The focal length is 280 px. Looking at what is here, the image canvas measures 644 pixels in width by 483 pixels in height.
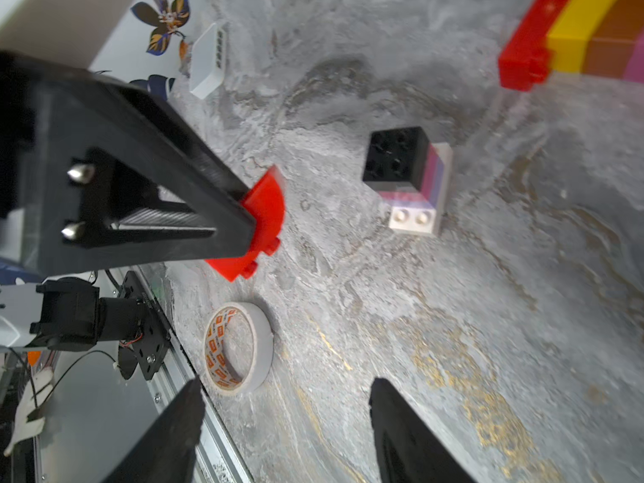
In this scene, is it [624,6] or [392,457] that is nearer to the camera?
[392,457]

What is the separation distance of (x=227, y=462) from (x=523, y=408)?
0.282m

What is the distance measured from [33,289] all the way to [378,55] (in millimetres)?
487

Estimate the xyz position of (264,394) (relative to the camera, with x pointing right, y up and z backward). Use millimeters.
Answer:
(-61, -147, -292)

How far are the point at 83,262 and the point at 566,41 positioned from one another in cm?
27.4

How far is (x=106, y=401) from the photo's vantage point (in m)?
0.475

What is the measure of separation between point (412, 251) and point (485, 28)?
6.80 inches

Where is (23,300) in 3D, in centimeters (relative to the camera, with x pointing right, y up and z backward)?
(-36.9, -6.9, -31.1)

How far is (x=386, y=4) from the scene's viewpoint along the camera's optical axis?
29.2cm

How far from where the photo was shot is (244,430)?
11.76 inches

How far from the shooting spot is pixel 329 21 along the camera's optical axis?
33.2 centimetres

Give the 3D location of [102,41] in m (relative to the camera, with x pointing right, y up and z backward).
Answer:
(-0.087, 0.074, -0.101)

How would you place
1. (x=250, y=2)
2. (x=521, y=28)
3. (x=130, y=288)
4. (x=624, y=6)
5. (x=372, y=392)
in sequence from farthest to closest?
(x=130, y=288)
(x=250, y=2)
(x=521, y=28)
(x=624, y=6)
(x=372, y=392)

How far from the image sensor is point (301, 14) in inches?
14.28

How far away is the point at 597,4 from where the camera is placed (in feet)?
0.574

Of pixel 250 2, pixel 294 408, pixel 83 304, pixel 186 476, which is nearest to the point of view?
pixel 186 476

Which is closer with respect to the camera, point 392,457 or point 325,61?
point 392,457

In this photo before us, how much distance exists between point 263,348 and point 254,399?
5.8 centimetres

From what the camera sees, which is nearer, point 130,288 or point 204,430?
point 204,430

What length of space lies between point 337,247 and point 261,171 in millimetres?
150

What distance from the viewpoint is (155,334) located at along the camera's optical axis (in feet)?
1.337

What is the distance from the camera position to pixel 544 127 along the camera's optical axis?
8.07 inches

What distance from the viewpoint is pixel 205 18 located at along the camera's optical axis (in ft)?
1.707
